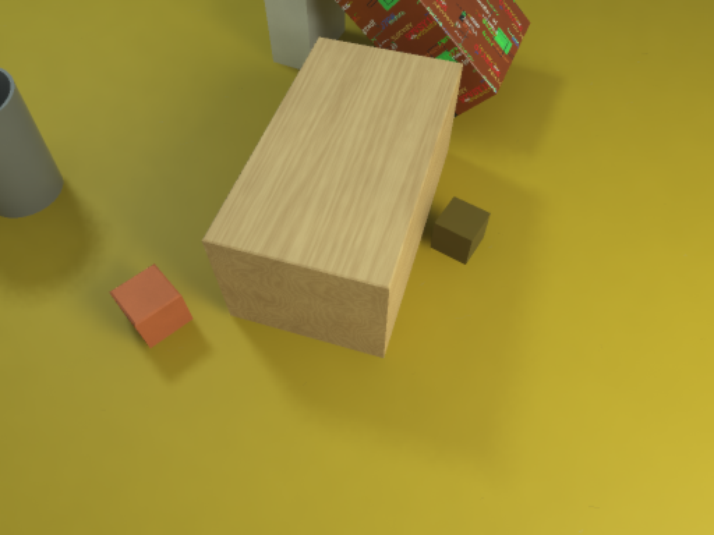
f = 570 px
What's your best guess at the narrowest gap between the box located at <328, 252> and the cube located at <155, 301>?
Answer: About 21 mm
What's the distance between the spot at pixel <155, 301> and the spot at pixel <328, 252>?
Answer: About 102 mm
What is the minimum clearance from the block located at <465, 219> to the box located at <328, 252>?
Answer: About 7 mm
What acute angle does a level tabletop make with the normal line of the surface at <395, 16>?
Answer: About 0°
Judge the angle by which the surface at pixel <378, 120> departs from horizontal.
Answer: About 0°
